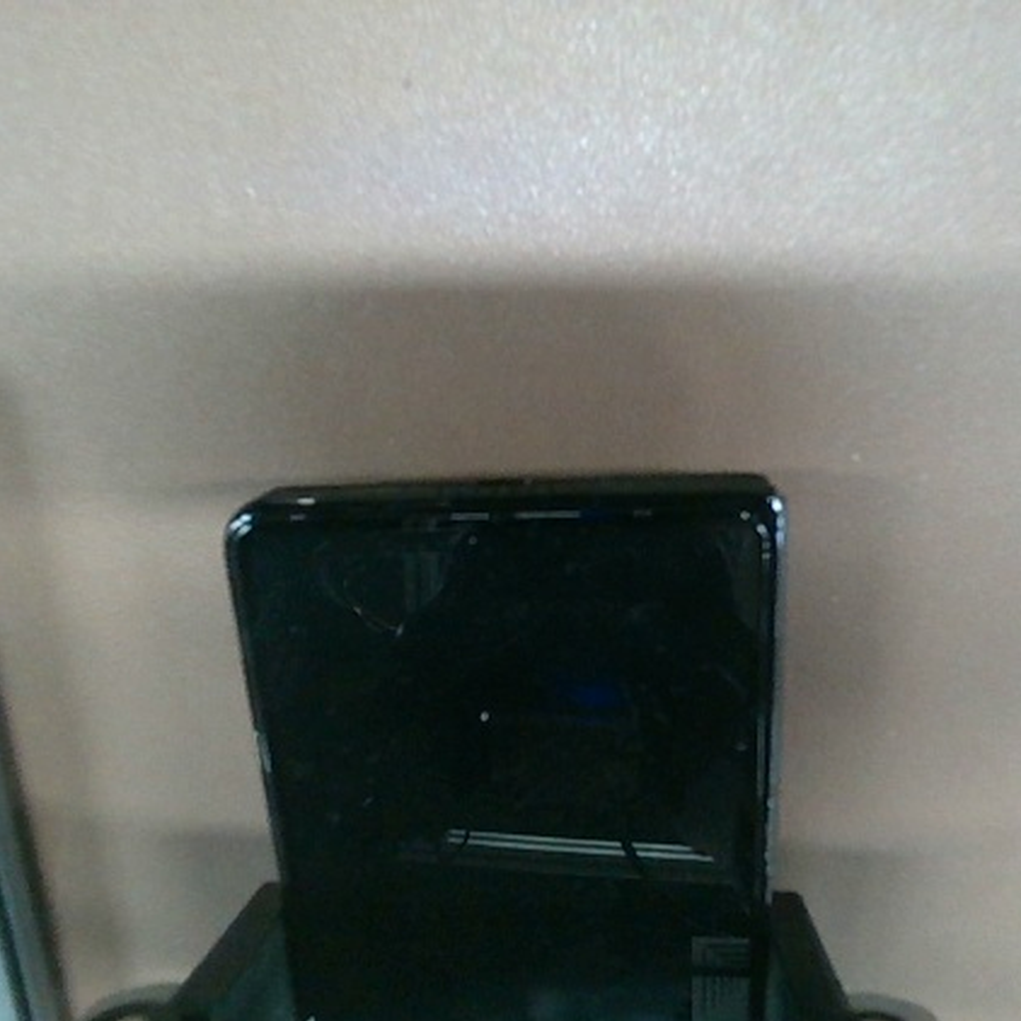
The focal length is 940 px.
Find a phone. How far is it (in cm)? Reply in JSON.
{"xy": [511, 678], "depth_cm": 12.6}
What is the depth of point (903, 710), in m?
0.14
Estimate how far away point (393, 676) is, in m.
0.13
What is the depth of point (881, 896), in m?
0.15
